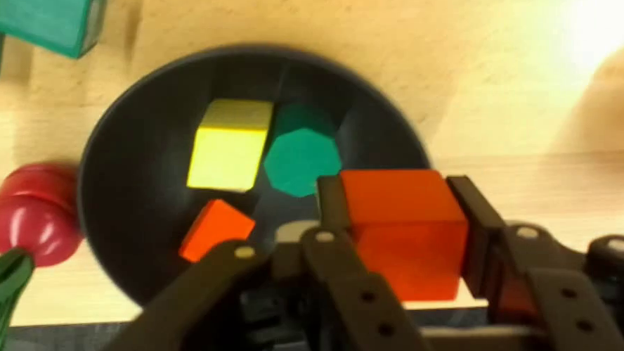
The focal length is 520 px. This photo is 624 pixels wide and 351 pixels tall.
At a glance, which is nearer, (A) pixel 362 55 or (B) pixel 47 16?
(B) pixel 47 16

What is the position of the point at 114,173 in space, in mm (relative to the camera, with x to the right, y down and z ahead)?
(-96, -1, 252)

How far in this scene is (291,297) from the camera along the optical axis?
11.9 centimetres

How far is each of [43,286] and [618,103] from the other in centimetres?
38.2

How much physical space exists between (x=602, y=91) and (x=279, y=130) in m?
0.178

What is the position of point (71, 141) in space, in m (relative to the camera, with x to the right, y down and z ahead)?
(-0.138, -0.020, 0.298)

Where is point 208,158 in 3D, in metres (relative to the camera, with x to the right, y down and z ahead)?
(-0.051, -0.008, 0.257)

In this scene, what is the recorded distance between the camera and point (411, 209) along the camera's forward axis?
0.148 meters

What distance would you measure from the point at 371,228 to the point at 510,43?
174 mm

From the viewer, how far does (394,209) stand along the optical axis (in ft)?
0.487

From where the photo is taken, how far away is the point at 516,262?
112 mm

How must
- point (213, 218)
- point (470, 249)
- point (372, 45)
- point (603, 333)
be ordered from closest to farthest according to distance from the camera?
point (603, 333), point (470, 249), point (372, 45), point (213, 218)

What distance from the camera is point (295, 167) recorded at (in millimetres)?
260

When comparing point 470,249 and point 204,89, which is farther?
point 204,89

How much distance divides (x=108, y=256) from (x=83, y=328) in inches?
63.04

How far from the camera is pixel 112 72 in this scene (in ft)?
0.912

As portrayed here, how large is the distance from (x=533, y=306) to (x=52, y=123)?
27.8 centimetres

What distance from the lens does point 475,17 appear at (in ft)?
0.862

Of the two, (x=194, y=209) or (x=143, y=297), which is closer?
(x=143, y=297)

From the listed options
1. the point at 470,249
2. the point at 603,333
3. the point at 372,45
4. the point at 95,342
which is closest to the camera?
the point at 603,333

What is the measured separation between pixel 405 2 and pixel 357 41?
3.0 cm

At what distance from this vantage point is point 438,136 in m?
0.297

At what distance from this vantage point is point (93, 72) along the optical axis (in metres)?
0.277
